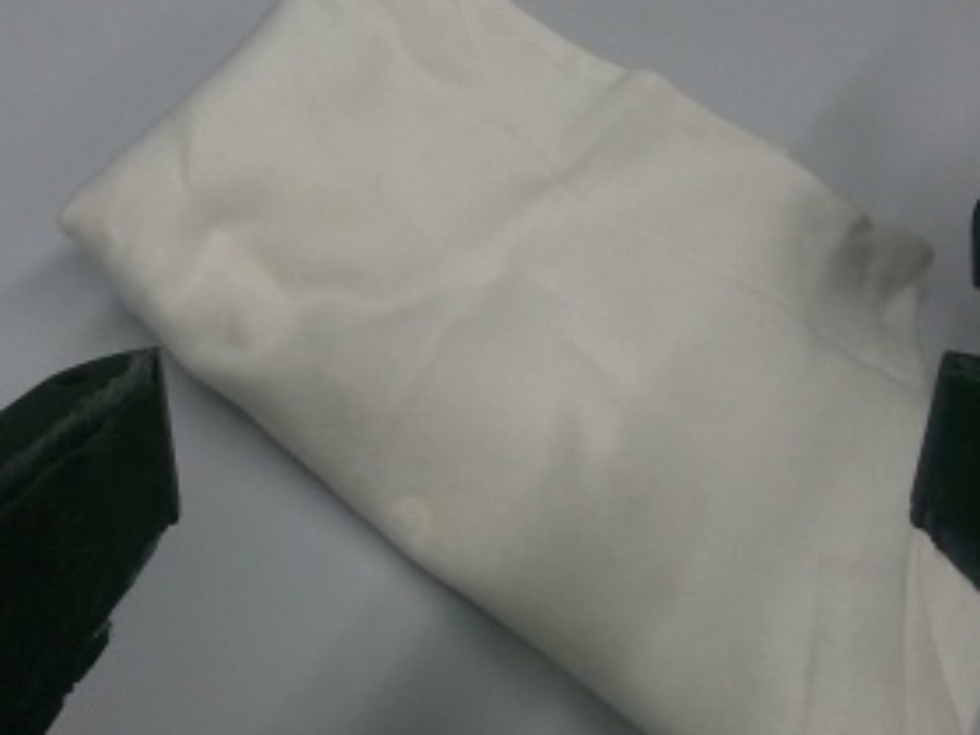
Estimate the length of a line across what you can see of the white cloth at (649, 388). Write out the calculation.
Real span: about 18.7 cm
Opposite edges: (219, 73), (916, 584)
Apparent span = sqrt((916 - 219)^2 + (584 - 73)^2) = 864 px
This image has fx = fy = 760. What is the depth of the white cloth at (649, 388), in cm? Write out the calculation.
Distance from the camera = focal length * real span / apparent span = 760 * 18.7 / 864 = 16.4 cm
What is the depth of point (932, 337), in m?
0.219
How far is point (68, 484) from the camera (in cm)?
6.8
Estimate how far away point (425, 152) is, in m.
0.190
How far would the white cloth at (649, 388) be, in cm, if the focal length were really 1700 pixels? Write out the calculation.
Distance from the camera = focal length * real span / apparent span = 1700 * 18.7 / 864 = 36.8 cm
